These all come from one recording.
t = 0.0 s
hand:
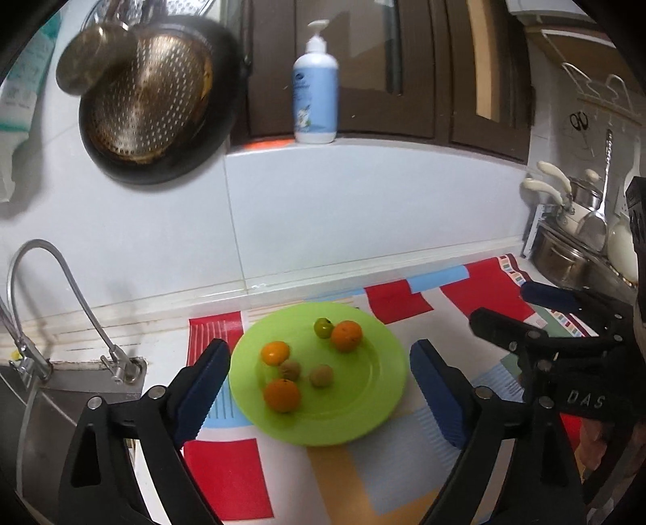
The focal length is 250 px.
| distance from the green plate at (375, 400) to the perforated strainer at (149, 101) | 40.5 cm |
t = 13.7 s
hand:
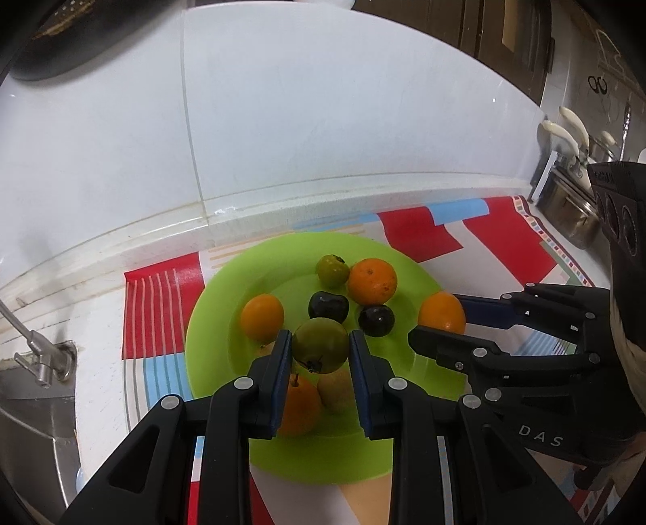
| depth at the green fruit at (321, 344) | 10.5 cm |
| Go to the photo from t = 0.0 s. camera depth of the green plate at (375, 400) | 24.6 cm |
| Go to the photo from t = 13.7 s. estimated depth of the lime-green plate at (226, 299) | 19.0 cm |
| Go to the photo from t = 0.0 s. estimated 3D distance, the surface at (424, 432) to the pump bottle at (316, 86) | 42.6 cm |
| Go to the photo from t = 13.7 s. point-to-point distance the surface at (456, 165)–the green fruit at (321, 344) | 34.2 cm |
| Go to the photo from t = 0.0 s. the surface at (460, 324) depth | 35.0 cm |
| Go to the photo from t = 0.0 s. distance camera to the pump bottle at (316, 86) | 24.4 cm |
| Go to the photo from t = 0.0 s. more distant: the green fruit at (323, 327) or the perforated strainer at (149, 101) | The green fruit |
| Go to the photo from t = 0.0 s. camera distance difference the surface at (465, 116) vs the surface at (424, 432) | 15.2 cm |
